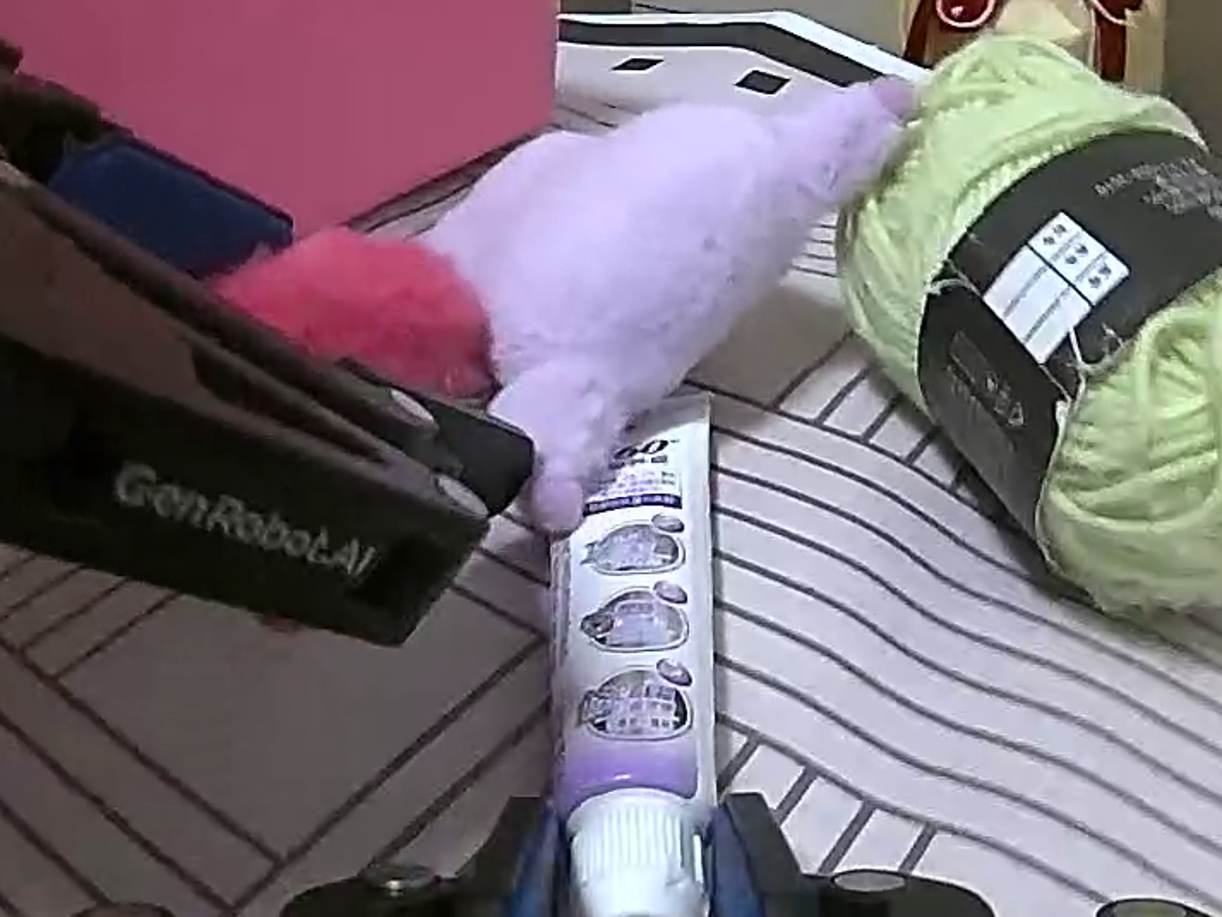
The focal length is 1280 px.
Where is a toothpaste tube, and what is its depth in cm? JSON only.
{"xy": [634, 571], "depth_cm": 19.4}
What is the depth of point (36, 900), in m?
0.156
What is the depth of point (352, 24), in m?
0.282
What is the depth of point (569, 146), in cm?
25.9
